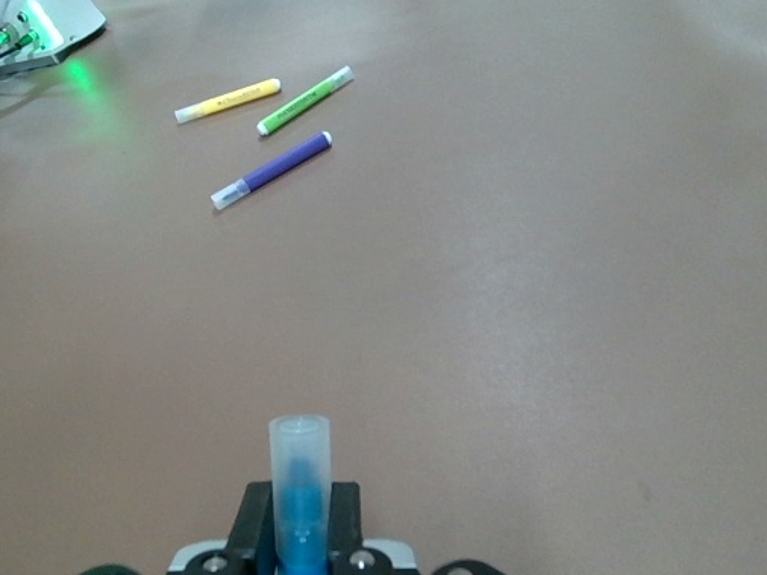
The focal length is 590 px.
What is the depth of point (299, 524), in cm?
14.7
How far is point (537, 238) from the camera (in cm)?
41.8
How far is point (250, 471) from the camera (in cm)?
35.0
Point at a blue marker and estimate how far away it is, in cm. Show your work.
Position in the image: (319, 143)
Endpoints: (214, 203), (330, 137)
Size in pixels = √((330 - 214)² + (203 - 137)²) = 133 px
Actual size ≈ 13.0 cm
Depth = focal length · actual size / size in pixels = 590 · 13.0 / 133 = 57.7 cm
